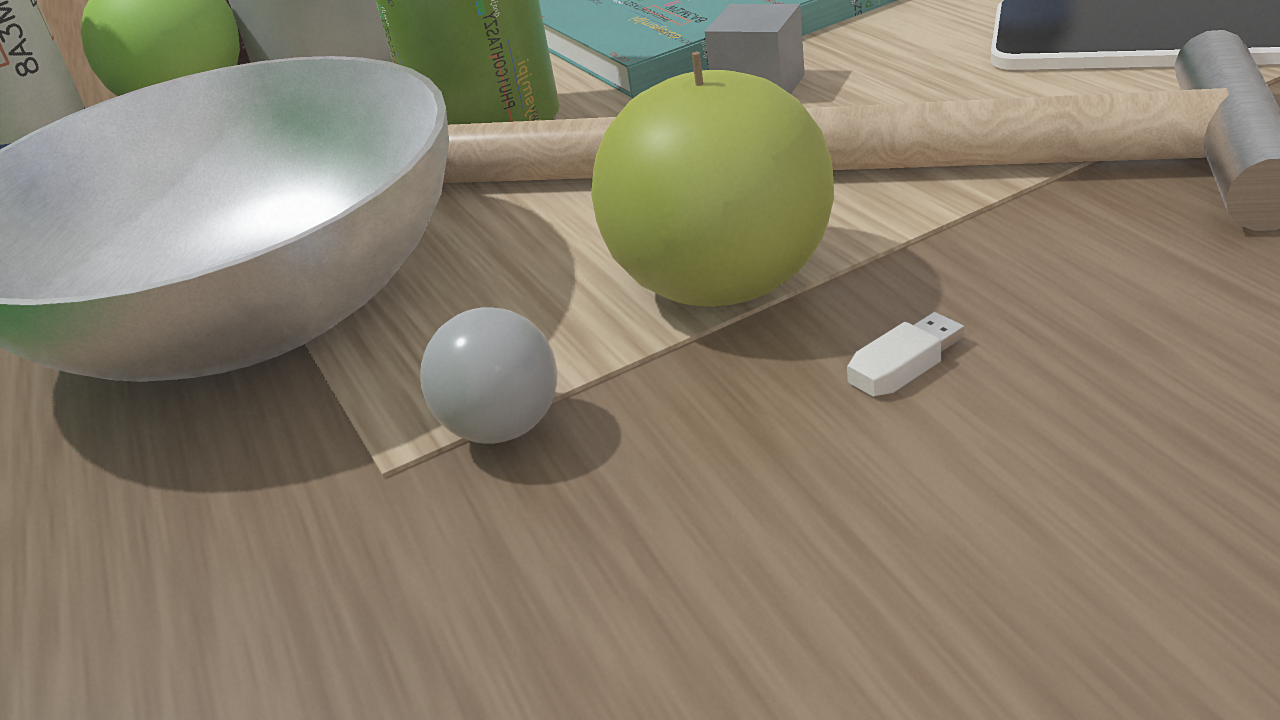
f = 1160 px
Say which is nearer to the lens: the bowl at (212, 206) or the plug at (902, 354). -> The plug.
Estimate how far from the lens the cube at (758, 42) is. -> About 506 mm.
Range to the ball at (488, 375)? -> About 324 mm.
Quick one: how much further out is point (347, 198) than point (630, 163)? -> About 117 mm.
What is the direct line distance between the bowl at (212, 206) and the plug at (902, 354)? -> About 297 mm.
As seen in the photo, which lies farther from the camera: point (232, 502) or point (582, 652)? -> Point (232, 502).
